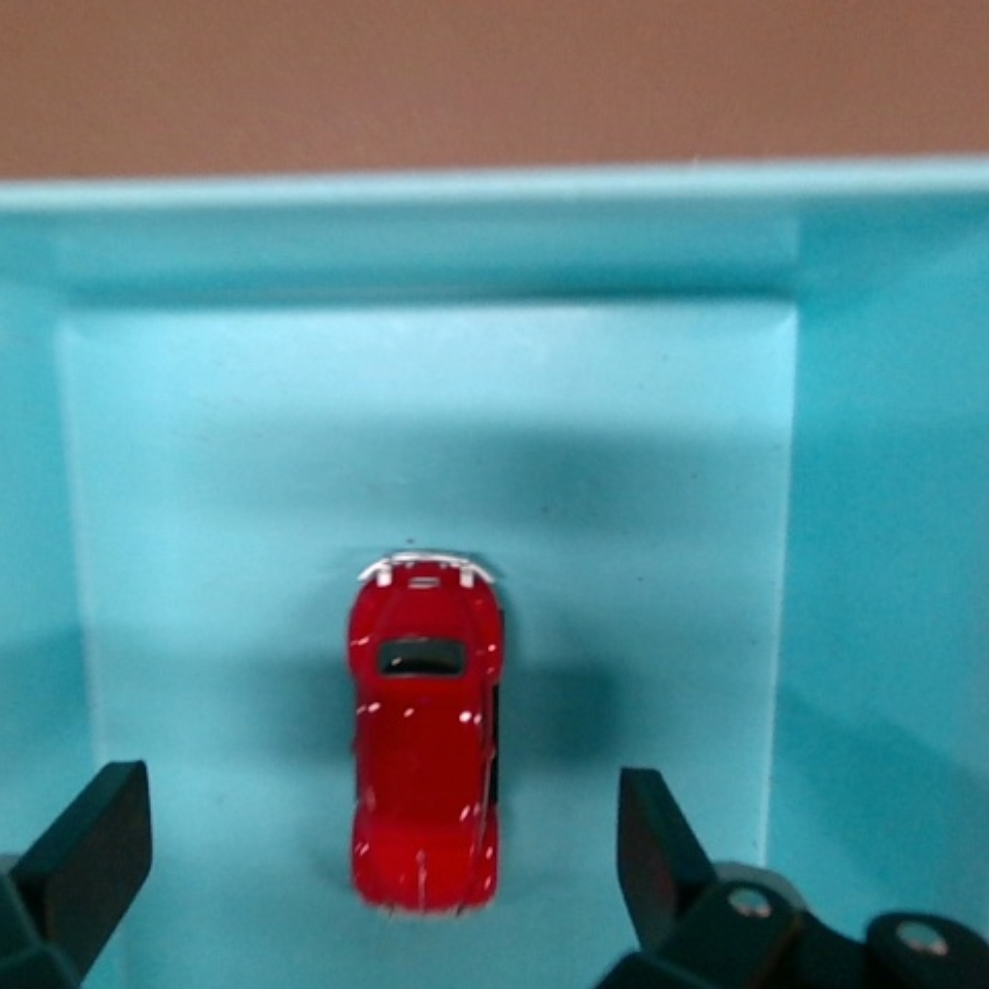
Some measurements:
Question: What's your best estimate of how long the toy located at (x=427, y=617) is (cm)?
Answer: I make the toy located at (x=427, y=617) about 10.1 cm.

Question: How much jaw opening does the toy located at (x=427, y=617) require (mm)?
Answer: My estimate is 39 mm.

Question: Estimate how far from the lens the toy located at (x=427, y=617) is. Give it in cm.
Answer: The camera is 21.9 cm from the toy located at (x=427, y=617).

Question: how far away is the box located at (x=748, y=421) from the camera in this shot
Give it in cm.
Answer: The depth is 23.8 cm.

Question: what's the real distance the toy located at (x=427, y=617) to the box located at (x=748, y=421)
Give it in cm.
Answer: That's roughly 11.2 cm.

